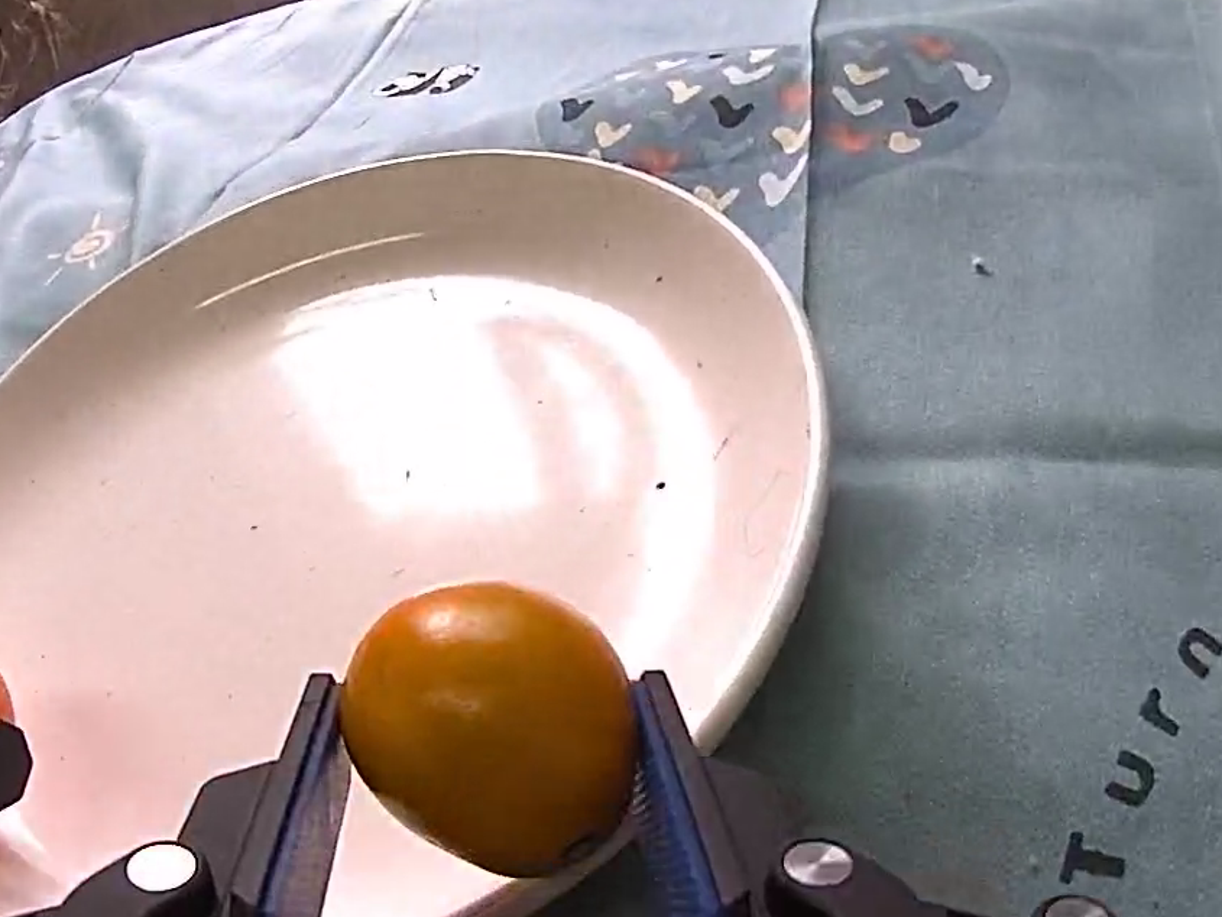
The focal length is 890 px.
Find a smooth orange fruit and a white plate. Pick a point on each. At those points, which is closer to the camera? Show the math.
Smooth orange fruit: pixel (486, 707), depth ≈ 10.1 cm
White plate: pixel (389, 382), depth ≈ 25.0 cm
Depths: 10.1 < 25.0
Answer: smooth orange fruit
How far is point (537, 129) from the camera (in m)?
0.299
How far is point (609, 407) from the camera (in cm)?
21.8
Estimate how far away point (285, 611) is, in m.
0.205
